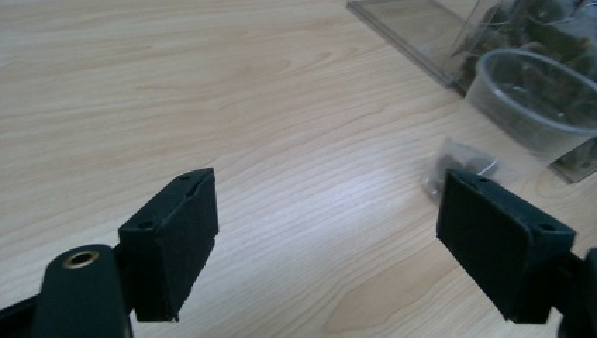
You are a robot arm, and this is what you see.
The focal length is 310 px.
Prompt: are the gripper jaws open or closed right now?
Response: The gripper jaws are open.

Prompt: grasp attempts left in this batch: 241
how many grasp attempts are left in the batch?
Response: There are 241 grasp attempts left.

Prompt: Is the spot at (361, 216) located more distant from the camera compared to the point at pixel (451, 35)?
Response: No.

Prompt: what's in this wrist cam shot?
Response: Two black gripper fingers over a light wood-grain surface, with some clear plastic items, including a cup-like container, toward the upper right.

